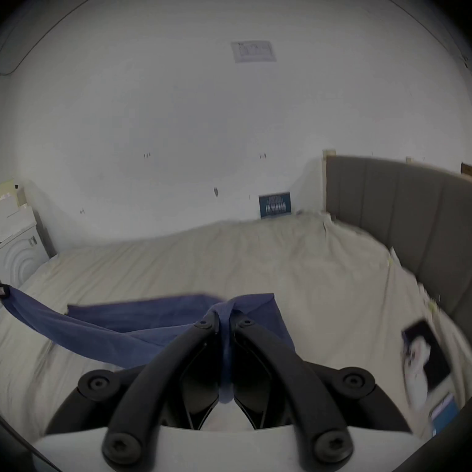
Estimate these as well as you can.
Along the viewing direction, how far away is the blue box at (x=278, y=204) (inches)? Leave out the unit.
36.7
